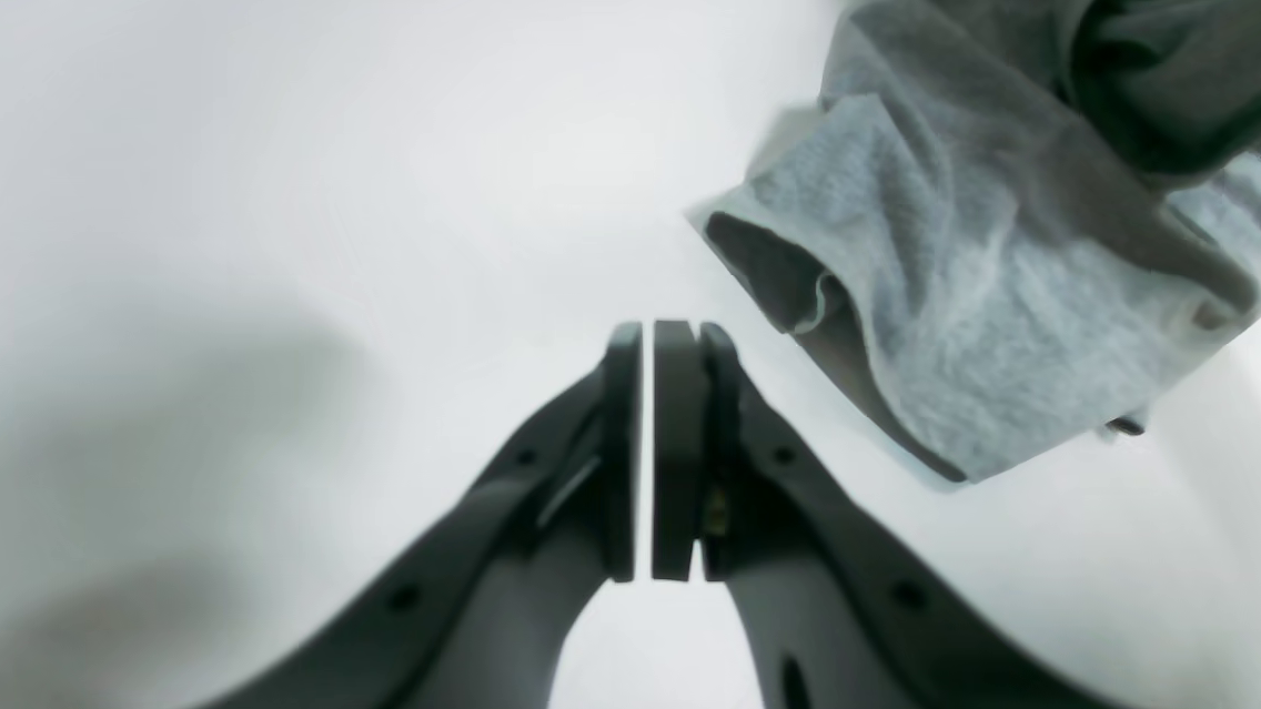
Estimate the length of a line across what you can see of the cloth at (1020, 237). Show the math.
Physical span ≈ 24.9 cm
Opposite edges: (826, 68), (1182, 378)
Span in the image = √((1182 − 826)² + (378 − 68)²) = 472 px
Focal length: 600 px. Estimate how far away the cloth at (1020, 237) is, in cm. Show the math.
Distance from the camera = focal length × physical span ÷ span in the image = 600 × 24.9 ÷ 472 = 31.7 cm
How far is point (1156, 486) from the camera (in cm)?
29.9
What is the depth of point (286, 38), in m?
0.22
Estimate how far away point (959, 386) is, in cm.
27.0
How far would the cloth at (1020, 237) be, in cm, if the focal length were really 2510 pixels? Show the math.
Distance from the camera = focal length × physical span ÷ span in the image = 2510 × 24.9 ÷ 472 = 132.4 cm
